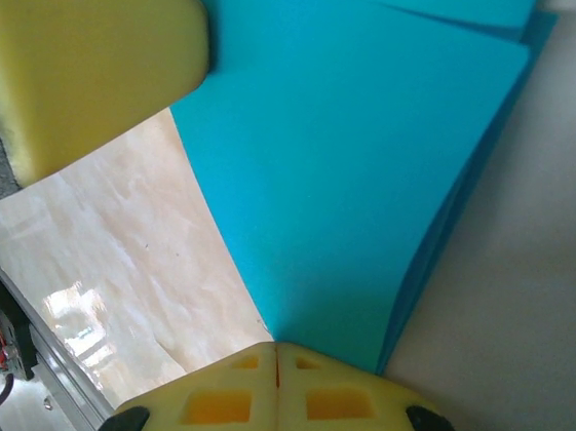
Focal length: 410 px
camera-to-point (285, 100) distance: 6.9 centimetres
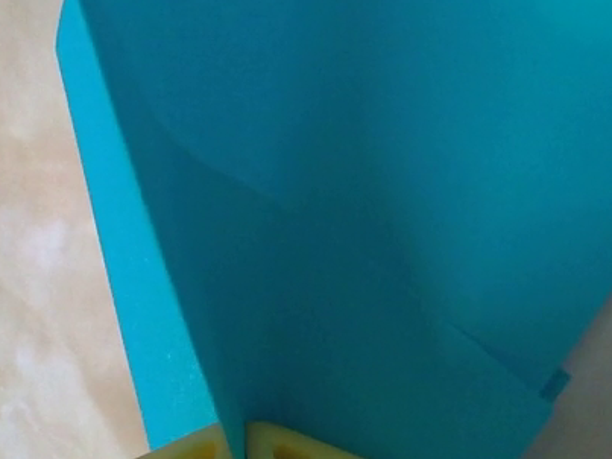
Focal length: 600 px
camera-to-point (214, 316) distance: 9.2 centimetres
